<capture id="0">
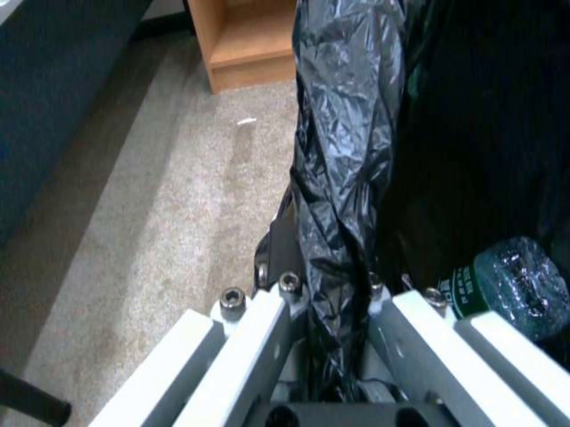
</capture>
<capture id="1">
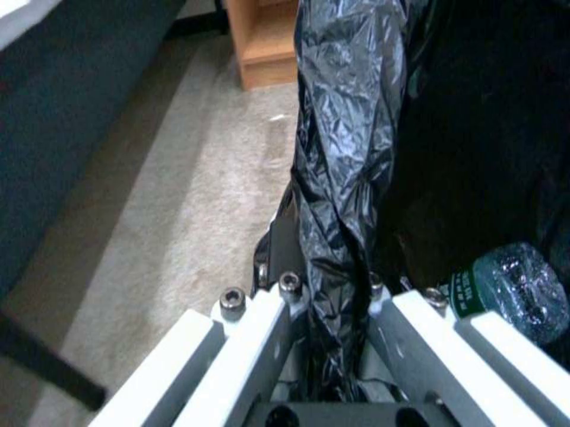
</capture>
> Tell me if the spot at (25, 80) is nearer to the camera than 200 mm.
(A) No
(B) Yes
(A)
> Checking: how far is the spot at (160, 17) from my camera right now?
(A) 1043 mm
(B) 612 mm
(B)
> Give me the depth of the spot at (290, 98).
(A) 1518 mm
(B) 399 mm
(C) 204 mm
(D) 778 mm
(D)
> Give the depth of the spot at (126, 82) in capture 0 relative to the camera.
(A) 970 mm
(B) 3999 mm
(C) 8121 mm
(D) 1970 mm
(A)
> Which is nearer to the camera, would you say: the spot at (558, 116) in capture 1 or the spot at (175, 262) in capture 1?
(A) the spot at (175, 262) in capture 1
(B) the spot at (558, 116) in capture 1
(B)
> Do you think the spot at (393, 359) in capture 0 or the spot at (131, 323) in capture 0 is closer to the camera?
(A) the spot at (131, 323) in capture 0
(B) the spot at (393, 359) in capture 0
(B)
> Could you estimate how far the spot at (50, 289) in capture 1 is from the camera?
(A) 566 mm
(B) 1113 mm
(A)
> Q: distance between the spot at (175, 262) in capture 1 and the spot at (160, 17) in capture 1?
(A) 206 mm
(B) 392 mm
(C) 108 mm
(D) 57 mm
(B)
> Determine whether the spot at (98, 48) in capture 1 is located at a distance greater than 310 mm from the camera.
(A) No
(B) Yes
(B)
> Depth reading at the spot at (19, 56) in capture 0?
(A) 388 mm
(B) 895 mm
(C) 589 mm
(A)
